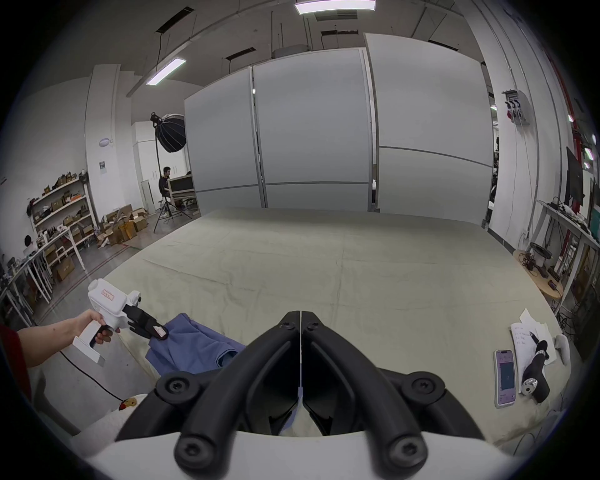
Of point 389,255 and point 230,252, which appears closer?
point 389,255

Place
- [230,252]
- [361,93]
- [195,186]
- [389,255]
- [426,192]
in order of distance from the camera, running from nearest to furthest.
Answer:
[389,255] → [230,252] → [361,93] → [426,192] → [195,186]

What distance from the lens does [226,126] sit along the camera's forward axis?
56.38 inches

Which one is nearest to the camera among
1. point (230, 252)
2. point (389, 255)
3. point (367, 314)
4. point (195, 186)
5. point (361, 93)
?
point (367, 314)

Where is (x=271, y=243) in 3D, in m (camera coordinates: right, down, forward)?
(-0.124, 0.012, 0.758)

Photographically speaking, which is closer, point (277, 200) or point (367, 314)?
point (367, 314)

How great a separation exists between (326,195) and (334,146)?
16.91 inches

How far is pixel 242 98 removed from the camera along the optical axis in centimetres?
126.7

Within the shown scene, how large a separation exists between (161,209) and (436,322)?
5.982 meters

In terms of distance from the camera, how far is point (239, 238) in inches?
32.30

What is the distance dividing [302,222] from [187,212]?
363.5 cm

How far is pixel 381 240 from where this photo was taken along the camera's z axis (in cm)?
70.7

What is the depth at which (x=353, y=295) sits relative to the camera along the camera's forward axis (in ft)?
1.486

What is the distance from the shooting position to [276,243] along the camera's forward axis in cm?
74.8

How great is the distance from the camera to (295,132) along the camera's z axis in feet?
4.355

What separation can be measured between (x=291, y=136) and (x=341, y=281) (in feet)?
4.357

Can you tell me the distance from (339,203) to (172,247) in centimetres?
129.4

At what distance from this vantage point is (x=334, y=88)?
3.501 feet

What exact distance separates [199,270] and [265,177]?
1214 millimetres

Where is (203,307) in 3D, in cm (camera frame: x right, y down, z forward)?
(-27.3, 19.1, 43.4)

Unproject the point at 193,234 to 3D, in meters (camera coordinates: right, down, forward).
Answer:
(-0.614, -0.032, 0.912)

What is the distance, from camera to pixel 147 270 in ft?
1.954

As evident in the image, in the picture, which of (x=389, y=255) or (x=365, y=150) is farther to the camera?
(x=365, y=150)
